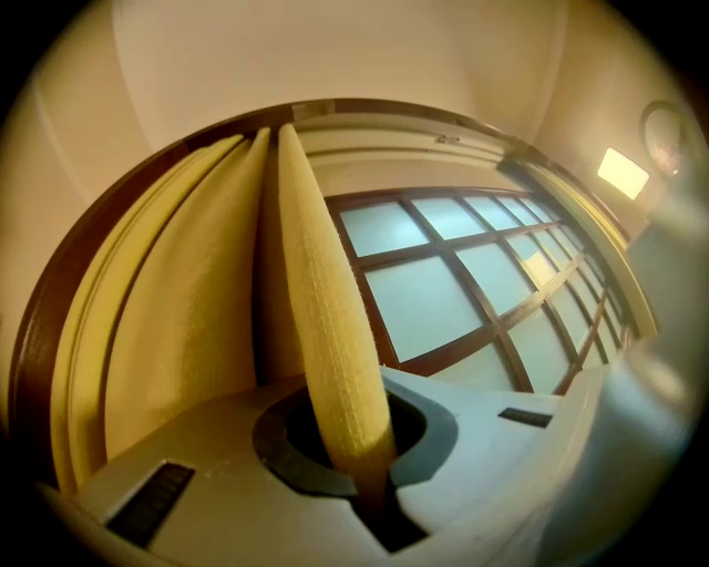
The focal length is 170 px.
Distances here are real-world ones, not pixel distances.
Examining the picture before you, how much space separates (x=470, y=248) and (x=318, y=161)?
79.4 cm

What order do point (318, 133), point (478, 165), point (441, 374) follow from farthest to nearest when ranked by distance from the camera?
1. point (478, 165)
2. point (318, 133)
3. point (441, 374)

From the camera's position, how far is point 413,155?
825 millimetres

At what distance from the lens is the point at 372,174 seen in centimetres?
68.5

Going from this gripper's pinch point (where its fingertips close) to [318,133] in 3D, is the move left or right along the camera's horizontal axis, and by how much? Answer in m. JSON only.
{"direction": "left", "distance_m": 0.160}

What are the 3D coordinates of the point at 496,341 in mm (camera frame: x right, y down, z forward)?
(326, 138, 294)

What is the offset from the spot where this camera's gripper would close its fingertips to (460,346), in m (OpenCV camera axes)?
(0.214, 0.081, 0.184)

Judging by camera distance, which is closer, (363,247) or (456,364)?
(456,364)

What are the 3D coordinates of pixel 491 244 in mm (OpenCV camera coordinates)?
(477, -123, 467)

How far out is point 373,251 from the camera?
42.4 cm

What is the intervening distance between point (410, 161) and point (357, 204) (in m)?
0.614

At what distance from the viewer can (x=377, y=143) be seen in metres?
0.731

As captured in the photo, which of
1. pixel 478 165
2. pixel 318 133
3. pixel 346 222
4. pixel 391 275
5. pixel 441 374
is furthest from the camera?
pixel 478 165

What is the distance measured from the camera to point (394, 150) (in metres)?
0.780

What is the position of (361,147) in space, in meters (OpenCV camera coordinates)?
(0.055, -0.689, 0.737)

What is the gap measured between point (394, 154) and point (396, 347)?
99.3cm

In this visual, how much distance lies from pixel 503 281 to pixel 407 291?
31.4 cm

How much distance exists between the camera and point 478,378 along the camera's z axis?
25.8 centimetres

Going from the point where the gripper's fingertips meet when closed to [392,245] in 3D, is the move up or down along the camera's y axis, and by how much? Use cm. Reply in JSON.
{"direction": "up", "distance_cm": 14.8}

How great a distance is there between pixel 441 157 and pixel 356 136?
0.588 m

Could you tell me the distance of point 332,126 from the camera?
0.617 meters

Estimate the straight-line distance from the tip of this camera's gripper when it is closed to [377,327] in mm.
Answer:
210

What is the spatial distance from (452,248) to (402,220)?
174 millimetres

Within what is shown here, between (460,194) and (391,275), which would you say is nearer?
(391,275)

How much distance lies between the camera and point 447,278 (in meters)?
0.384

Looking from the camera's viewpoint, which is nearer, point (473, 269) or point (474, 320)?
point (474, 320)

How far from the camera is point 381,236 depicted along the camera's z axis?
45.8 centimetres
